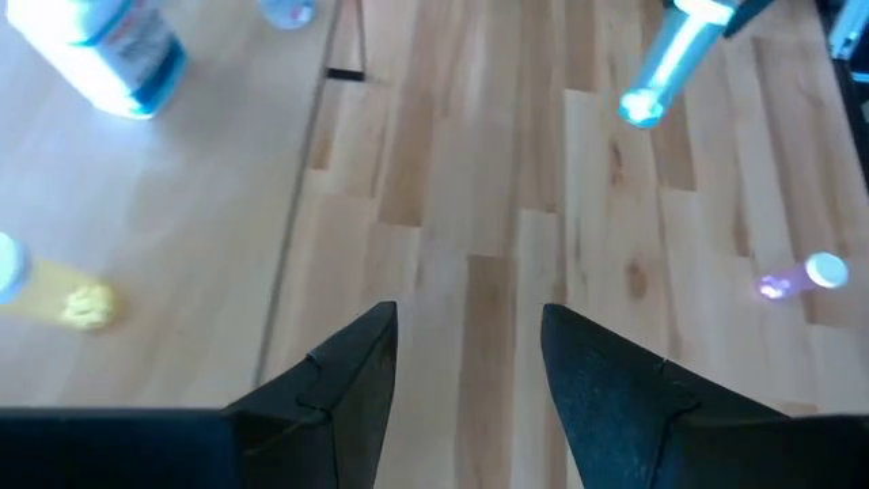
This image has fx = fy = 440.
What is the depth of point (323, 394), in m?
0.062
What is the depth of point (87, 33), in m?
0.185
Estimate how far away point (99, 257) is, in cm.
20.9
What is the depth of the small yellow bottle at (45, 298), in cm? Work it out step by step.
True size ~ 2.4 cm
Endpoints: (36, 320), (62, 265)
Size in pixels = sqrt((62 - 36)**2 + (320 - 265)**2) = 61 px
Depth = focal length * true size / size in pixels = 440 * 2.4 / 61 = 17.3 cm
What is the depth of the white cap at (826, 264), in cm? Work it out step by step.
True size ~ 2.7 cm
Endpoints: (826, 253), (826, 287)
Size in pixels = 287 - 253 = 34 px
Depth = focal length * true size / size in pixels = 440 * 2.7 / 34 = 34.9 cm
